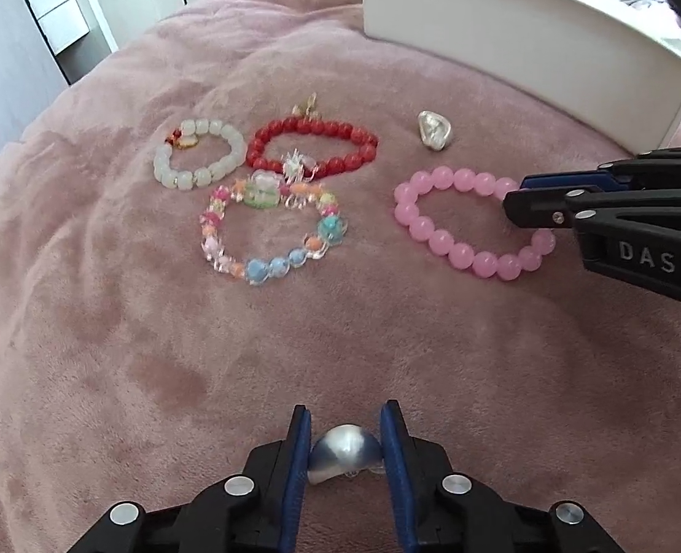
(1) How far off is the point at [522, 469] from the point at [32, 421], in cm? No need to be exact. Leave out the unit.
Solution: 21
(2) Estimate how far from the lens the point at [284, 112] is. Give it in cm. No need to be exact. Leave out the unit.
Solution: 24
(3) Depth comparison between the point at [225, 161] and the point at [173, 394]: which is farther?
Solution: point at [225, 161]
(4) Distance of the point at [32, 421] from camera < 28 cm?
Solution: yep
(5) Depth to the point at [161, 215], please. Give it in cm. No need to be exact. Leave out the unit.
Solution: 19
